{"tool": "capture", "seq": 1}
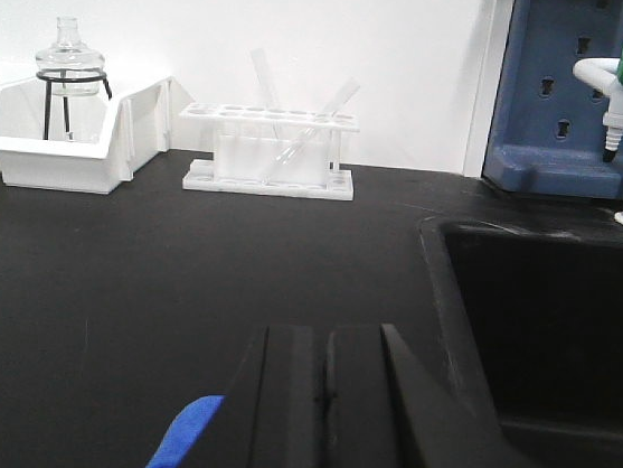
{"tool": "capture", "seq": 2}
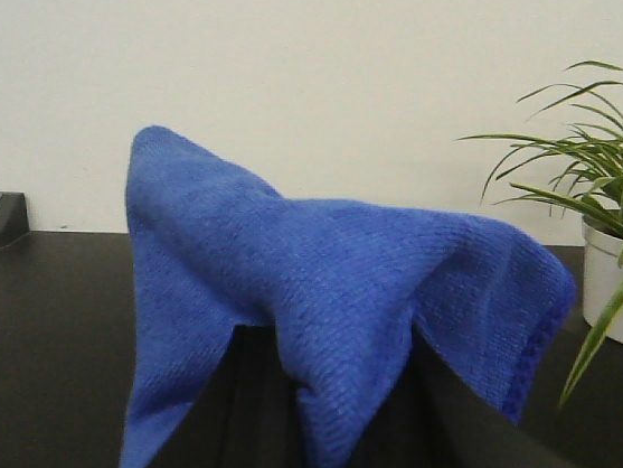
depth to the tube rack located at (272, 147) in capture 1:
710 mm
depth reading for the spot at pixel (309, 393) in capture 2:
87 mm
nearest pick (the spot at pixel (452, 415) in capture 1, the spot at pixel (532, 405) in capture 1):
The spot at pixel (452, 415) in capture 1
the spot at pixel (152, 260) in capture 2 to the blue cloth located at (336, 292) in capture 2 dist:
60 mm
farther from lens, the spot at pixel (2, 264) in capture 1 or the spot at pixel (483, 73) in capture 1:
The spot at pixel (483, 73) in capture 1
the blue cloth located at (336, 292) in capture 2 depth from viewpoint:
90 mm
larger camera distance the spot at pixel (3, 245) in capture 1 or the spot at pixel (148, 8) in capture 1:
The spot at pixel (148, 8) in capture 1
